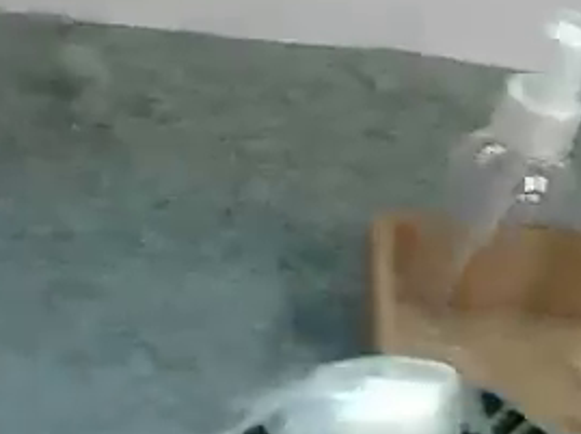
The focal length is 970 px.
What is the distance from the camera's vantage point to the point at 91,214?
0.47 metres

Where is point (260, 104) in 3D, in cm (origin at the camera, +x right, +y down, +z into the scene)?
(-1.6, -6.1, 54.5)

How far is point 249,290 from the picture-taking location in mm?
446

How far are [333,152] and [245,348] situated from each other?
0.14 meters

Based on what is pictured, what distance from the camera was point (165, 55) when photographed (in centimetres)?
56.5

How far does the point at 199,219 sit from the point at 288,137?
0.267 feet

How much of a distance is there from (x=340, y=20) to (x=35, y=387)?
34.2 cm

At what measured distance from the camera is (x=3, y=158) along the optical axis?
0.49 m

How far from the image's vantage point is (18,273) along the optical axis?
1.431 ft

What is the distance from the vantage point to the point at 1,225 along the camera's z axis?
457 millimetres

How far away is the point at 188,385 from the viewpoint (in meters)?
0.40

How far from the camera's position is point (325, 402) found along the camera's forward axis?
11.4 cm

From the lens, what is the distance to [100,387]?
397mm

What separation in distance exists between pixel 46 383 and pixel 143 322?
0.160 feet

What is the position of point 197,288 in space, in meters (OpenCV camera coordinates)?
(-0.042, 0.032, 0.443)

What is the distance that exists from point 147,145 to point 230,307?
0.374ft

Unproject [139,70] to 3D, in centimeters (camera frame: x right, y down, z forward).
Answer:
(-8.2, -8.0, 55.2)

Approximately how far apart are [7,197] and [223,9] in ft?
0.73
